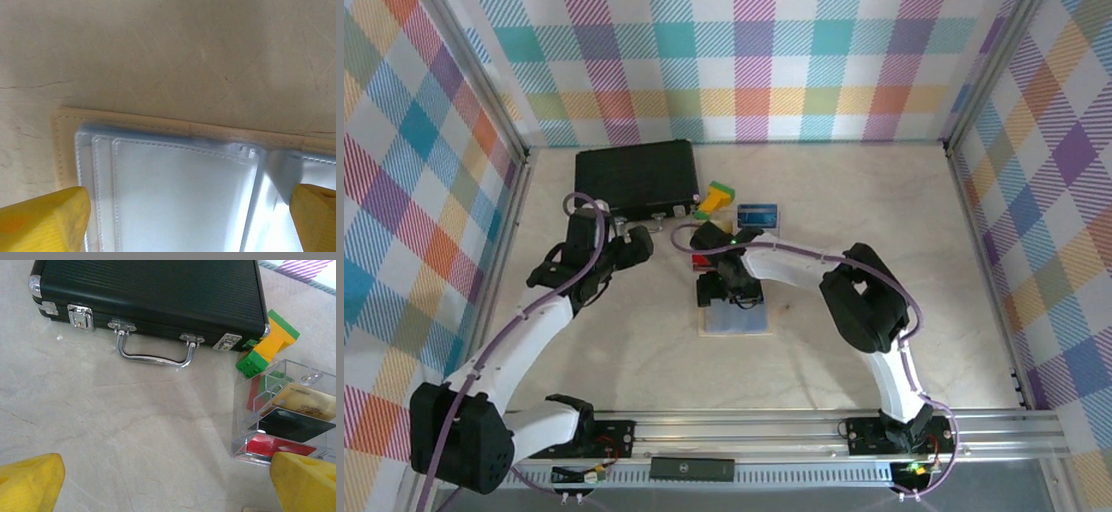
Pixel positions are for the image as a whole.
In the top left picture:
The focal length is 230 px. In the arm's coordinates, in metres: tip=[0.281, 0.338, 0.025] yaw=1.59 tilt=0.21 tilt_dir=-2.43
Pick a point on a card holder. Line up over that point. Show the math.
Card holder: at (188, 192)
Where the gripper would land: (191, 186)
Offset right in the picture ≈ -0.002 m
Offset up in the picture ≈ -0.004 m
Picture right, in the arm's axes = (cos(yaw), sin(yaw)) = (cos(1.59), sin(1.59)) = (-0.019, 1.000)
Picture up, in the arm's axes = (-sin(yaw), cos(yaw)) = (-1.000, -0.019)
Move = offset right × picture right + offset up × picture up = -0.002 × (-0.019, 1.000) + (-0.004) × (-1.000, -0.019) = (0.004, -0.002) m
Goal = tip + move = (0.281, 0.338) + (0.004, -0.002) = (0.285, 0.336) m
Length of the move = √(0.004² + (-0.002)²) = 0.004 m
Already lined up (within 0.02 m)? 0.004 < 0.02, so yes
